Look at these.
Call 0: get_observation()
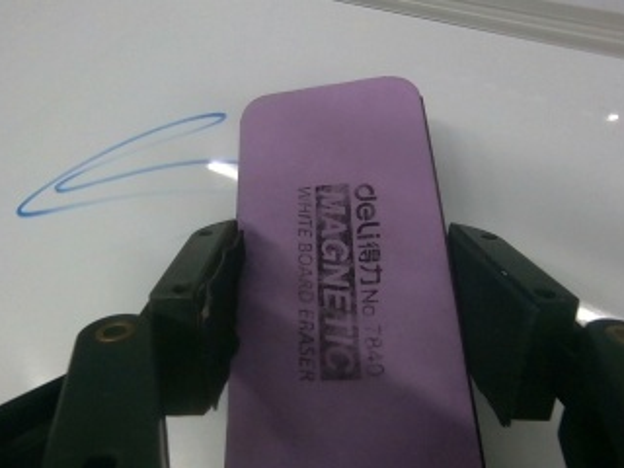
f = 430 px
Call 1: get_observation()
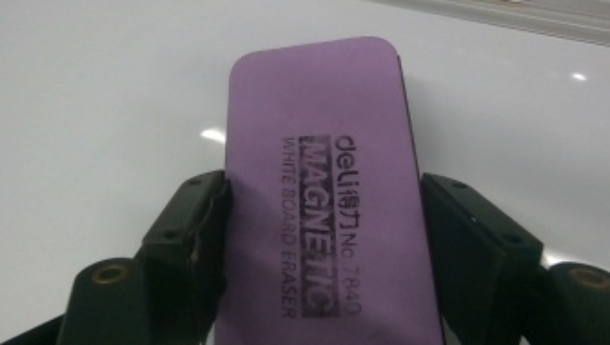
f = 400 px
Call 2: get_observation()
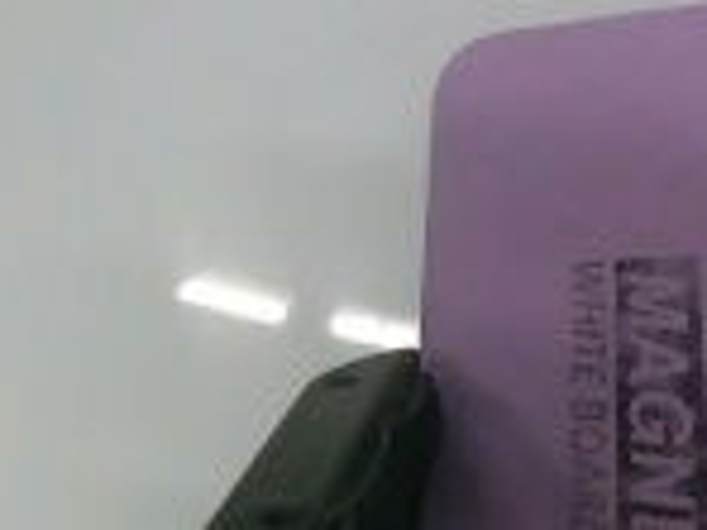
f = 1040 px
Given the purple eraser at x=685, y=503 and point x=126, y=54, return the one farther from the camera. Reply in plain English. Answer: Point x=126, y=54 sits farther back.
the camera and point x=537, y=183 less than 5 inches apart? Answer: yes
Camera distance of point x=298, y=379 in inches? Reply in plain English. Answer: 6.2 inches, roughly.
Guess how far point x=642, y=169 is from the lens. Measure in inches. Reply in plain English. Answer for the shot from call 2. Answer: About 3.7 inches.
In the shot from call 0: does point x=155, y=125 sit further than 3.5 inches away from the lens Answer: yes
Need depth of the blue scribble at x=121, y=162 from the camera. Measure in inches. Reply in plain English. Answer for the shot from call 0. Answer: That's 6.2 inches.
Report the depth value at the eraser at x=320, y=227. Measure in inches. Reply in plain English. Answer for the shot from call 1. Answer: That's 3.3 inches.
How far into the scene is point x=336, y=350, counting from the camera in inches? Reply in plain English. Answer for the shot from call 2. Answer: Point x=336, y=350 sits about 6.2 inches away.
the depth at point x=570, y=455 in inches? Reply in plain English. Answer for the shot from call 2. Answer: Roughly 3.3 inches from the viewpoint.
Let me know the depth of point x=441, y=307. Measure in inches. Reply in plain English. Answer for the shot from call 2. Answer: It's about 3.8 inches away.
